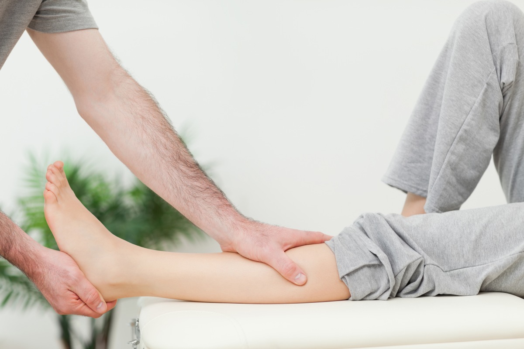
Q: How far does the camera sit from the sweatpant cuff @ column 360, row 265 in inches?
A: 43.4
